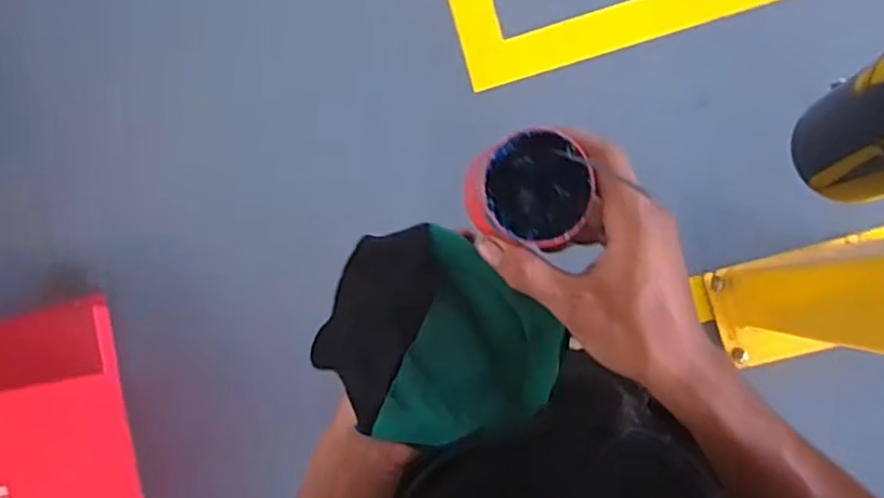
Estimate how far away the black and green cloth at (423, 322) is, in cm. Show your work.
Endpoints: (314, 337), (567, 337)
Actual size ≈ 16.7 cm
Size in pixels = 567 − 314 = 253 px
Focal length ≈ 650 px
Distance from the camera = focal length × actual size ÷ size in pixels = 650 × 16.7 ÷ 253 = 42.9 cm
